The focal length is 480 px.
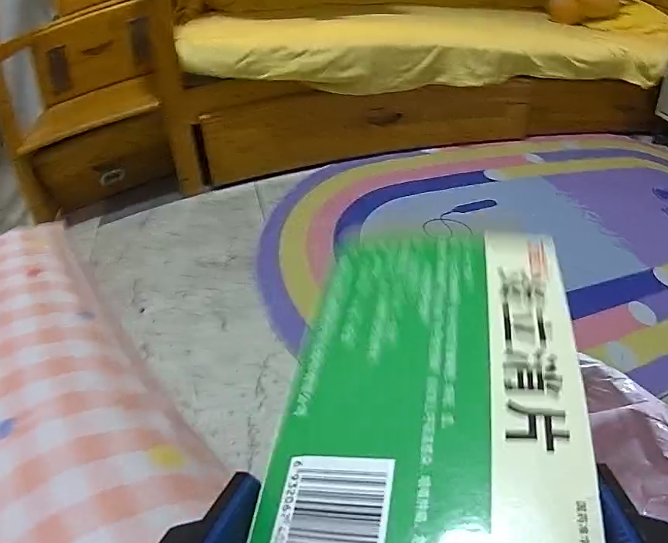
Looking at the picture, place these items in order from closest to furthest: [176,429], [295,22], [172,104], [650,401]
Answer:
[176,429]
[650,401]
[172,104]
[295,22]

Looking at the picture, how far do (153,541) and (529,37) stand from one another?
1.481 meters

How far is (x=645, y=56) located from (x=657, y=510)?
5.070 feet

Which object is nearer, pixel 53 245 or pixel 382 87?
pixel 53 245

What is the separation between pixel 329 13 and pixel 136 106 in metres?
0.675

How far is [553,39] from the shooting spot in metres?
1.223

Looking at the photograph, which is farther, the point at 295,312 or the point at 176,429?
the point at 295,312

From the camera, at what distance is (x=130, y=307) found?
895mm

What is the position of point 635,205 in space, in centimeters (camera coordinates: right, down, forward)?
(75.8, -20.1, 104.8)

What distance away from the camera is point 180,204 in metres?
1.196

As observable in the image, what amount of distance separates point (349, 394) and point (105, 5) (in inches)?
60.81

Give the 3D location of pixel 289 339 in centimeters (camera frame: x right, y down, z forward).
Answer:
(-7.4, 10.9, 77.5)

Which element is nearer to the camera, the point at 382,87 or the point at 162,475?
the point at 162,475

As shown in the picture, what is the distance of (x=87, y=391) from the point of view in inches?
7.64

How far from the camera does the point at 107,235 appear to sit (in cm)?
113.6

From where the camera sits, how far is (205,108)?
1099mm

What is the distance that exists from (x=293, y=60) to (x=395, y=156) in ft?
1.305

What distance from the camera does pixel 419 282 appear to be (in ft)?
0.500

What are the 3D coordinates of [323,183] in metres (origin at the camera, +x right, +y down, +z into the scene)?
(-0.031, -0.219, 1.182)

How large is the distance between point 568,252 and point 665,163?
765mm

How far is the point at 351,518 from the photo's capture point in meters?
0.092

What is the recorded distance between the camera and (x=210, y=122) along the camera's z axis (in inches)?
44.06

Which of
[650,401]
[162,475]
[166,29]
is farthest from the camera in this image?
[166,29]
